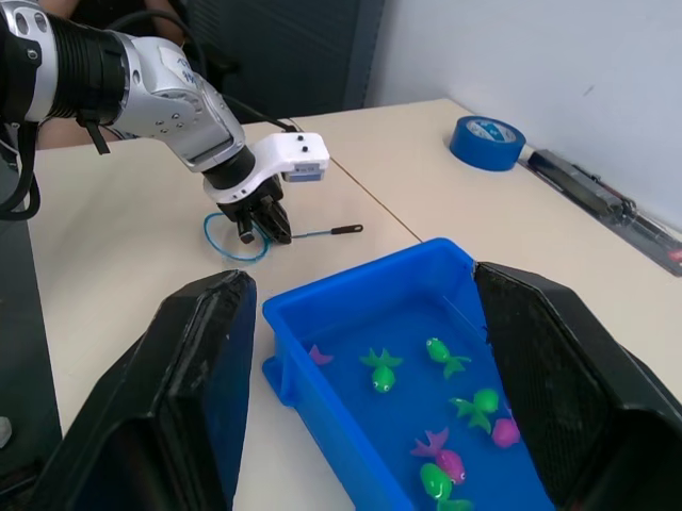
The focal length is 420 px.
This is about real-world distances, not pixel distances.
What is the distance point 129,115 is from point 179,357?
0.272m

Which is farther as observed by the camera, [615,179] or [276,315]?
[615,179]

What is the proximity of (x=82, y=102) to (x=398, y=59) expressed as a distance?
0.851 m

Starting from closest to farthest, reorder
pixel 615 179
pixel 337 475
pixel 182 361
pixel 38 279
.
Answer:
pixel 182 361, pixel 337 475, pixel 38 279, pixel 615 179

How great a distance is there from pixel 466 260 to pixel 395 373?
11.8cm

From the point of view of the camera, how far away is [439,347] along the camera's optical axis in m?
0.363

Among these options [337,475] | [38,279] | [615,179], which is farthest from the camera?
[615,179]

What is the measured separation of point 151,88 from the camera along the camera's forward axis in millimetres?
278

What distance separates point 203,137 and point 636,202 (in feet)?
2.362

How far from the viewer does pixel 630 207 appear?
0.658 meters

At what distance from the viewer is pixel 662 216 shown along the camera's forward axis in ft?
2.243

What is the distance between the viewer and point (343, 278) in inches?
13.06

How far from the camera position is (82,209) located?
46.0cm

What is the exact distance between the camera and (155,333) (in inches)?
2.63

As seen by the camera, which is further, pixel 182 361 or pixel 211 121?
pixel 211 121

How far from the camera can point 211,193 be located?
390mm

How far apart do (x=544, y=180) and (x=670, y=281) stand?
0.244m

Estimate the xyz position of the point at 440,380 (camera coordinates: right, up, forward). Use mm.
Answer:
(86, -109, 350)

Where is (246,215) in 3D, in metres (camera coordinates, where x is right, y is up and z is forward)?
(-0.091, 0.036, 0.411)

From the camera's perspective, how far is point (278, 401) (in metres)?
0.321

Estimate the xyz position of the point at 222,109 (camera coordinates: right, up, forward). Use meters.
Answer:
(-0.093, 0.114, 0.332)

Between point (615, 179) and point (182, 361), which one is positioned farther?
point (615, 179)

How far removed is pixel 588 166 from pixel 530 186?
0.514ft
